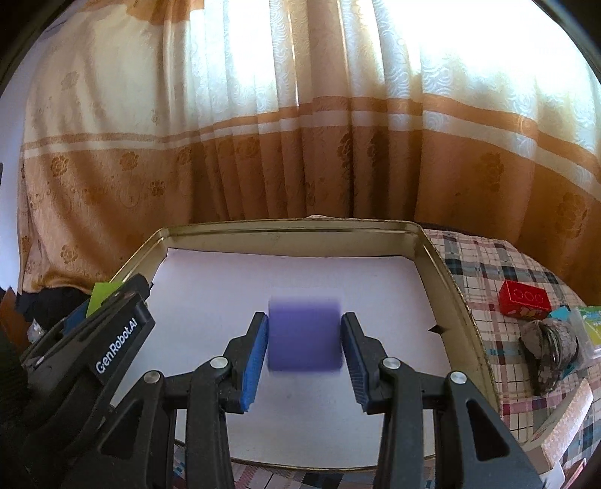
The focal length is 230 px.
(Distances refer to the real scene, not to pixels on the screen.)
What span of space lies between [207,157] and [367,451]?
1.086 meters

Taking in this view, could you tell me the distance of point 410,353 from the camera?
0.468 ft

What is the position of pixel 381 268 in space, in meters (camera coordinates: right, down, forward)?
(0.078, 0.009, 0.219)

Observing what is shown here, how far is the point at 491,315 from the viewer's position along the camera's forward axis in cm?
16.2

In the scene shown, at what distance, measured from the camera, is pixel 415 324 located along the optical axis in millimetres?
162

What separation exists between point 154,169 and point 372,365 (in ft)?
3.496

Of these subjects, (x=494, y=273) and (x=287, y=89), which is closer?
(x=494, y=273)

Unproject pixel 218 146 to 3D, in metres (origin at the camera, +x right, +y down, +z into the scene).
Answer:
(-0.345, -0.459, 0.820)

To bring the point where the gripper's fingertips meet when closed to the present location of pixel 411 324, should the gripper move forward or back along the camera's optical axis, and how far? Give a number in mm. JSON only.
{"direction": "forward", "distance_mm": 33}

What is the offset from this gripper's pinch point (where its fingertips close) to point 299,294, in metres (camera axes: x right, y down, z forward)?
(-0.004, -0.005, 0.072)

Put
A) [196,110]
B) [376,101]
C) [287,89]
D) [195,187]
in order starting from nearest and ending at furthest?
1. [376,101]
2. [287,89]
3. [196,110]
4. [195,187]

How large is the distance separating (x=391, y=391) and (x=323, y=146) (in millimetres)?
481

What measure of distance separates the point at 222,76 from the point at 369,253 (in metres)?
0.850

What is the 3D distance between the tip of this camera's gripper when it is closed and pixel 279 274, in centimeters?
10.1

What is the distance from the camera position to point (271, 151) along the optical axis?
0.620 m

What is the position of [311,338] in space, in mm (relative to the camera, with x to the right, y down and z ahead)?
(4, 38, 106)

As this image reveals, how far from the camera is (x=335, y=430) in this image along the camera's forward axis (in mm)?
107

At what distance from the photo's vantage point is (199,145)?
35.36 inches

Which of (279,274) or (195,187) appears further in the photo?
(195,187)

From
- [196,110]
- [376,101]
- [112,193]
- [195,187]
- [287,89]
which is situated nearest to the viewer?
[376,101]

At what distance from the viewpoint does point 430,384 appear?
0.211 ft

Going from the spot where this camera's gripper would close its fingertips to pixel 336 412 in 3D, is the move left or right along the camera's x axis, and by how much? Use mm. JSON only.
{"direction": "right", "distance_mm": 19}

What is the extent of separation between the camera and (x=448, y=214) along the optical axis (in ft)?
1.243

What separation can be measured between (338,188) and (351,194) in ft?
0.120

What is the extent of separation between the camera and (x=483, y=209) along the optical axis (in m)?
0.326

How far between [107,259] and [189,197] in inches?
18.96

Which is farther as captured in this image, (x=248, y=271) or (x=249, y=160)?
(x=249, y=160)
